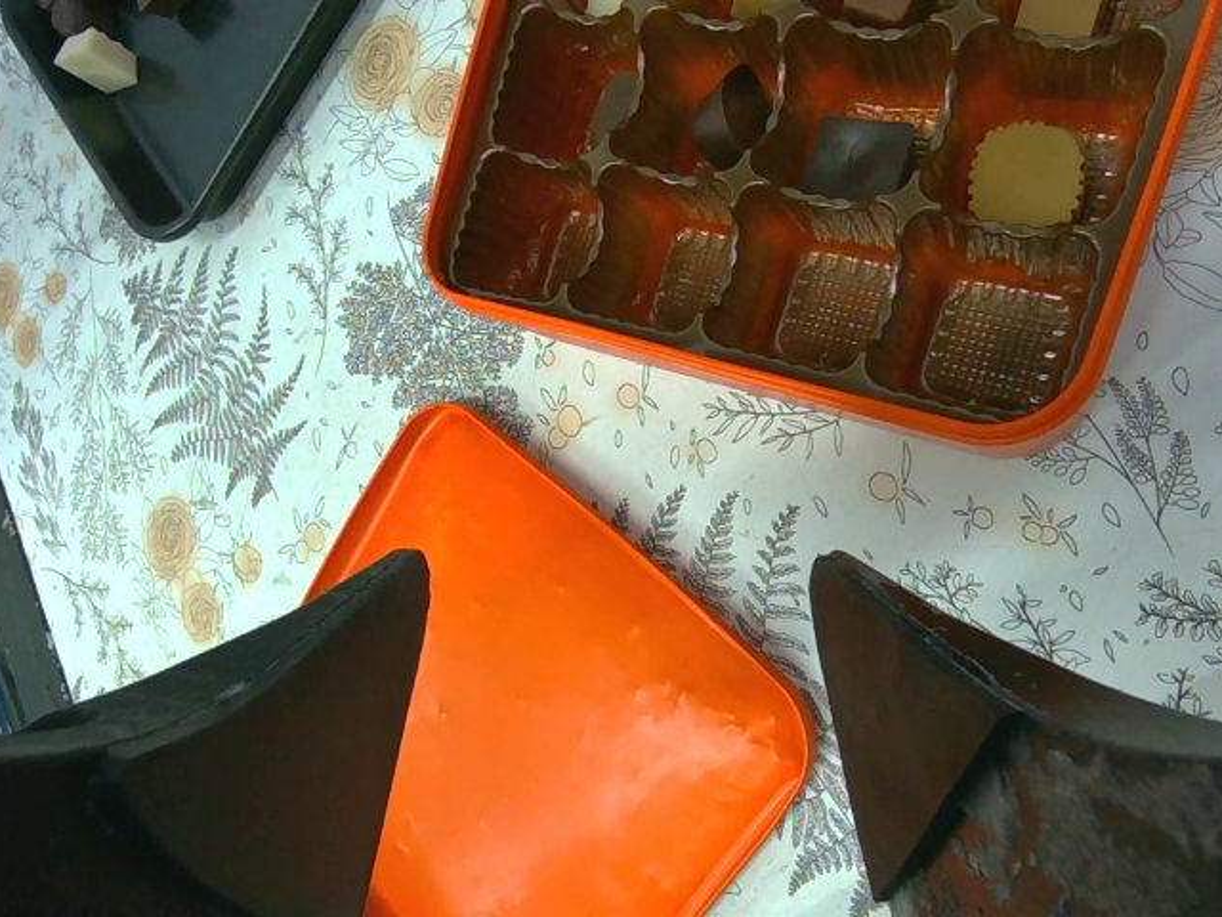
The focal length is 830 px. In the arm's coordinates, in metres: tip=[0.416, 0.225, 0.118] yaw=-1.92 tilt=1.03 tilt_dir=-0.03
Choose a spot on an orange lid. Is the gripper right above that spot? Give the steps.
Orange lid: pixel (600, 772)
Going straight down, the gripper lands at: (796, 554)
Gap right in the picture: about -0.066 m
Gap up in the picture: about -0.072 m
Picture right, in the arm's axes = (cos(yaw), sin(yaw)) = (cos(-1.92), sin(-1.92)) = (-0.342, -0.940)
Picture up, in the arm's axes = (-sin(yaw), cos(yaw)) = (0.940, -0.342)
Move = gap right * picture right + gap up * picture up = -0.066 * (-0.342, -0.940) + (-0.072) * (0.940, -0.342) = (-0.045, 0.087) m
Goal = tip + move = (0.416, 0.225) + (-0.045, 0.087) = (0.371, 0.312) m
Length of the move = sqrt((-0.045)^2 + 0.087^2) = 0.098 m
Lined up (within 0.02 m)? 0.098 >= 0.02, so no
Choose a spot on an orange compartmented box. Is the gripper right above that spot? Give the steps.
Orange compartmented box: pixel (860, 297)
Going straight down, the gripper lands at: (796, 554)
Gap right in the picture: about 0.022 m
Gap up in the picture: about 0.074 m
Picture right, in the arm's axes = (cos(yaw), sin(yaw)) = (cos(-1.92), sin(-1.92)) = (-0.342, -0.940)
Picture up, in the arm's axes = (-sin(yaw), cos(yaw)) = (0.940, -0.342)
Move = gap right * picture right + gap up * picture up = 0.022 * (-0.342, -0.940) + 0.074 * (0.940, -0.342) = (0.062, -0.046) m
Goal = tip + move = (0.416, 0.225) + (0.062, -0.046) = (0.478, 0.179) m
Length of the move = sqrt(0.062^2 + (-0.046)^2) = 0.077 m
Lined up (within 0.02 m)? 0.077 >= 0.02, so no
